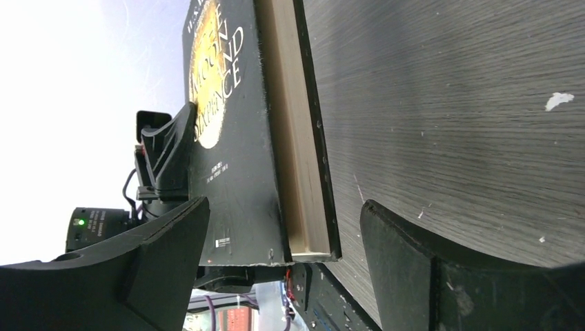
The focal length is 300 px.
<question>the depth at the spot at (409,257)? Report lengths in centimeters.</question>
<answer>9.0 centimeters</answer>
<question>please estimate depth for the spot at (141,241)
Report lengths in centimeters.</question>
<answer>8.9 centimeters</answer>
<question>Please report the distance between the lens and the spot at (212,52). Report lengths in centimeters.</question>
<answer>20.1 centimeters</answer>
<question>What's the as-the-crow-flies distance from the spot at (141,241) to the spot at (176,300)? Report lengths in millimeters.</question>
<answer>34 millimeters</answer>
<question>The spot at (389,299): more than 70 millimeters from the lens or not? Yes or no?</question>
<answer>yes</answer>
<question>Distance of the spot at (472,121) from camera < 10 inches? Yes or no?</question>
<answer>yes</answer>
